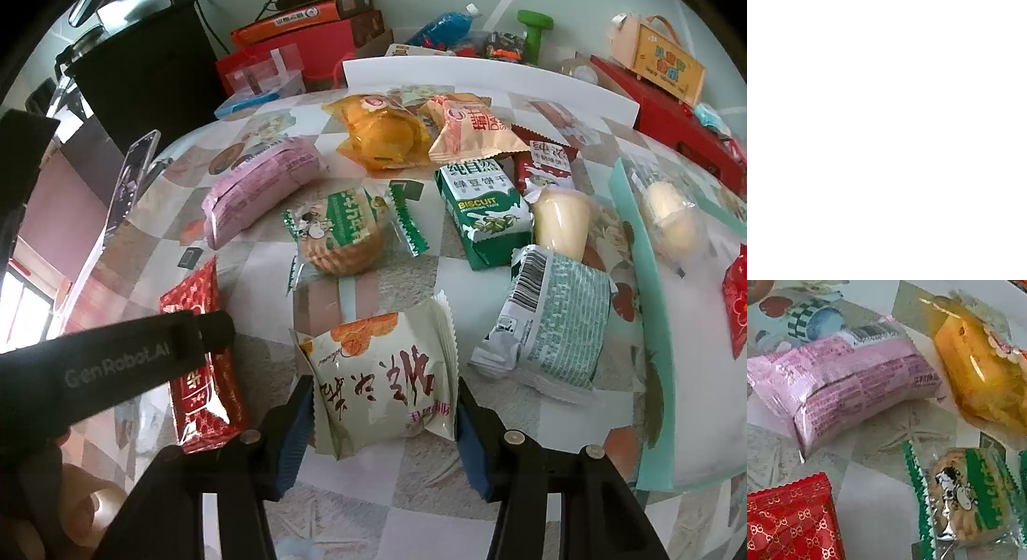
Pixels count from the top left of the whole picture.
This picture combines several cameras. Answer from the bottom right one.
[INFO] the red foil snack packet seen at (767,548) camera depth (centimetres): 10.3
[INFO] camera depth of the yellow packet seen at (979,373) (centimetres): 19.6
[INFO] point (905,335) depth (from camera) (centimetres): 18.2
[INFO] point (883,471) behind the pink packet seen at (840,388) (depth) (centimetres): 2.2
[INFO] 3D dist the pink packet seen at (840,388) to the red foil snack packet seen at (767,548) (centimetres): 7.6
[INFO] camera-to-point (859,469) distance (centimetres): 16.0
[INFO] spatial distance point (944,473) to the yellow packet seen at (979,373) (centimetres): 7.7
